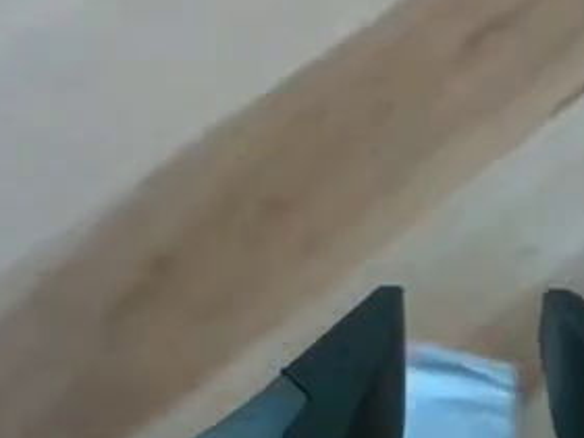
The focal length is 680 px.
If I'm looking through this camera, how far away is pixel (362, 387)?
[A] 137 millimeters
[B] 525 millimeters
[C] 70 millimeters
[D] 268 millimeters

[C]

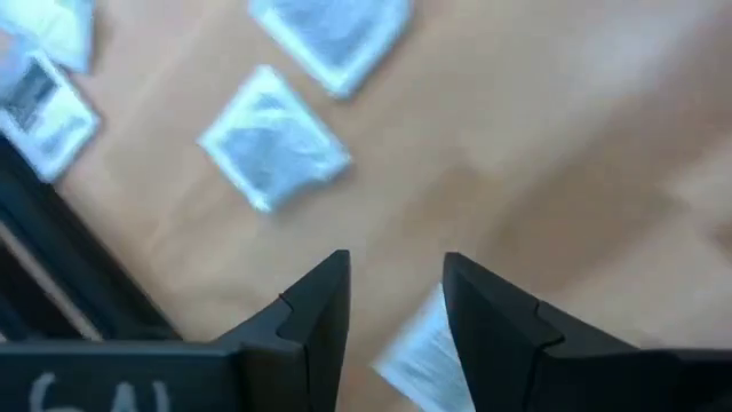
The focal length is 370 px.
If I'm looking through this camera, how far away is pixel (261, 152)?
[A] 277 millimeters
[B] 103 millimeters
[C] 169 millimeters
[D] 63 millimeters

[C]

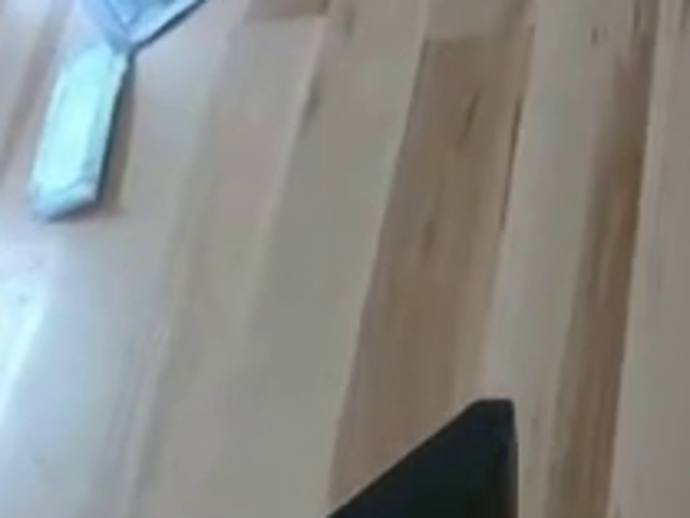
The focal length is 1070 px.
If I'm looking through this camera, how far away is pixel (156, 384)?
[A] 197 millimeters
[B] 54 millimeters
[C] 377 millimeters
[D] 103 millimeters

[C]

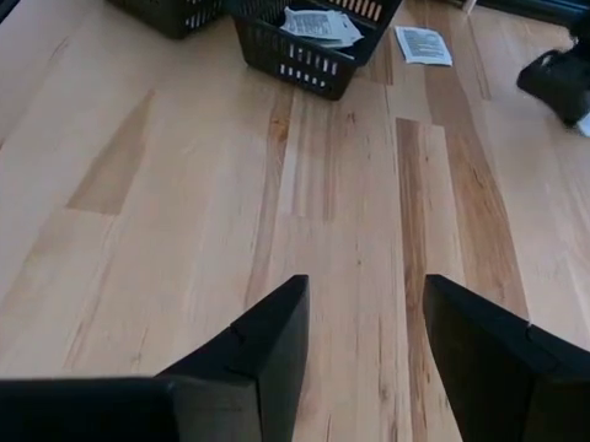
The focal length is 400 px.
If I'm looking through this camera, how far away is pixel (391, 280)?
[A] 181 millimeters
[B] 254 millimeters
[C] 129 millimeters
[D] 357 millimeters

[B]

